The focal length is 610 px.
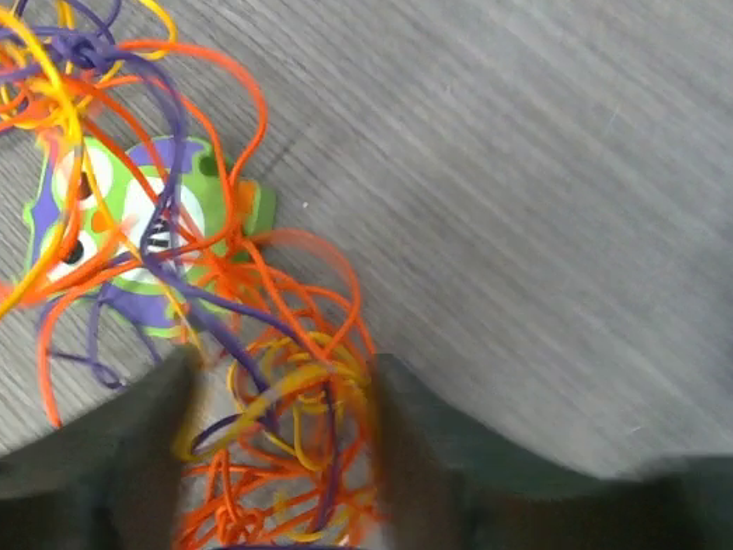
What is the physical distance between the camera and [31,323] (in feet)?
0.594

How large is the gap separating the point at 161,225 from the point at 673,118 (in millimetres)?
138

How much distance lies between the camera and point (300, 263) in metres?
0.175

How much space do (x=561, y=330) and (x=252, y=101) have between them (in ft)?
0.356

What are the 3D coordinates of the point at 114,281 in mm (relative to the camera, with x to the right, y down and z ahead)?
(-71, 2, 162)

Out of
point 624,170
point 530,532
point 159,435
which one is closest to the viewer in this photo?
point 530,532

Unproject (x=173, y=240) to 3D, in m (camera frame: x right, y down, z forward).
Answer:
(-0.053, -0.009, 0.160)

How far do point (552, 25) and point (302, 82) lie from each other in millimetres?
70

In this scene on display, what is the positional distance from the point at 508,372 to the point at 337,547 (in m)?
0.068

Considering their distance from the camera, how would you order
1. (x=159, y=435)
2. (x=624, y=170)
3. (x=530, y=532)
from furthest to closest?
(x=624, y=170) → (x=159, y=435) → (x=530, y=532)

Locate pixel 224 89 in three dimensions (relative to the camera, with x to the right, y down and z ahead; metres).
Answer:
(-0.043, -0.056, 0.179)

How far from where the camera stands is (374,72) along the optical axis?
17.5 centimetres

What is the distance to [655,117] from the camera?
169 mm

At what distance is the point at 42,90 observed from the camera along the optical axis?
6.87 inches

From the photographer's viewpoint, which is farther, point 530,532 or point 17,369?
point 17,369

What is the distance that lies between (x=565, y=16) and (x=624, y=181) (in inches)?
1.87

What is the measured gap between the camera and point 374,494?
9.6 centimetres

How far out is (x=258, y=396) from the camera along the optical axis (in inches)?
6.62

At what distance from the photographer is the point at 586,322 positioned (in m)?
0.168

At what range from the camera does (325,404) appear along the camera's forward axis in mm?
170

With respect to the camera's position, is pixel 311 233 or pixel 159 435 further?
pixel 311 233

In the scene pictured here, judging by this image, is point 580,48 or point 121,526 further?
point 580,48
